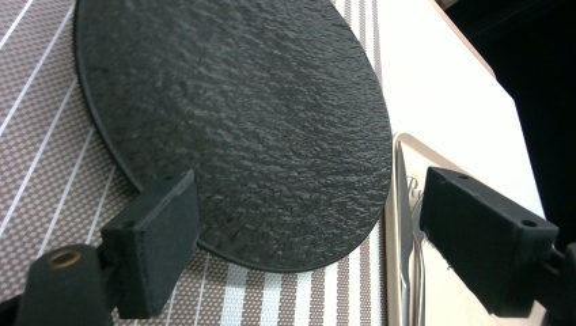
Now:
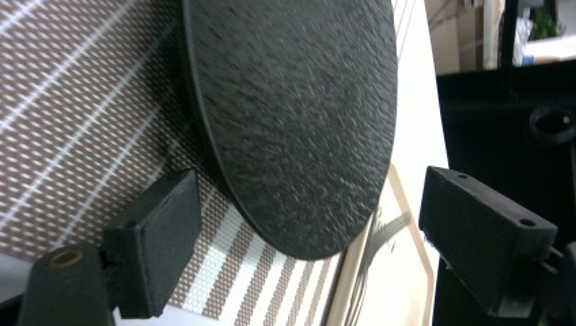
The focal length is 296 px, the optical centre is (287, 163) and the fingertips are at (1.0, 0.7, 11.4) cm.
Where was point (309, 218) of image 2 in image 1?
[308, 230]
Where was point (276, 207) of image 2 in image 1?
[264, 236]
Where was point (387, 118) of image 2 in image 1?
[373, 98]
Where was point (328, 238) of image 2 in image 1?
[337, 239]
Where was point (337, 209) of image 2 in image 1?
[343, 208]
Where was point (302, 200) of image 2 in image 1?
[295, 217]
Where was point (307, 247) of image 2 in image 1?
[312, 257]
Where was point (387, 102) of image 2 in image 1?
[367, 83]
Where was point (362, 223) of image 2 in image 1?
[377, 209]
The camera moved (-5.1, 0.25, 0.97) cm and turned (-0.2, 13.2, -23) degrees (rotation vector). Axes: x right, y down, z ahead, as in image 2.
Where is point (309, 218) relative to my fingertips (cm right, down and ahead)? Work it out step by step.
In image 1: (308, 230)
Lens distortion: small
Corrected for the turn = (308, 230) rotated by (0.2, -13.2, 23) degrees = (213, 219)
Disparity in x = 213 − 309 = -96 px
Pixels from centre = 213 − 287 = -74 px
Depth = (focal length × move right − pixels from centre × move ahead) / disparity = (296 × (-5.1) − (-74) × 0.97) / (-96) = (-1509.6 − (-71.78)) / (-96) = -1437.82 / (-96) = 15.0 cm
Right of the camera = (x − centre x) × depth / focal length = (309 − 287) × 15.0 / 296 = 1.1 cm
Down from the camera = (y − centre y) × depth / focal length = (218 − 163) × 15.0 / 296 = 2.8 cm
From the fingertips = (right, down, depth) − fingertips = (1.1, 2.8, 15.0) − (1.0, 0.7, 11.4) = (0.1, 2.1, 3.6) cm
If I closed now, would that point be between the fingertips? no
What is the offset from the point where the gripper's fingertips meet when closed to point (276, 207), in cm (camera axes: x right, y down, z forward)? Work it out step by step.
In image 1: (264, 236)
Lens distortion: small
Corrected for the turn = (264, 236) rotated by (0.2, -13.2, 23) degrees = (166, 209)
Disparity in x = 166 − 276 = -110 px
Pixels from centre = 166 − 287 = -121 px
Depth = (focal length × move right − pixels from centre × move ahead) / disparity = (296 × (-5.1) − (-121) × 0.97) / (-110) = (-1509.6 − (-117.37)) / (-110) = -1392.23 / (-110) = 12.7 cm
Right of the camera = (x − centre x) × depth / focal length = (276 − 287) × 12.7 / 296 = -0.5 cm
Down from the camera = (y − centre y) × depth / focal length = (207 − 163) × 12.7 / 296 = 1.9 cm
From the fingertips = (right, down, depth) − fingertips = (-0.5, 1.9, 12.7) − (1.0, 0.7, 11.4) = (-1.5, 1.2, 1.3) cm
If I closed now, would that point be between the fingertips? maybe
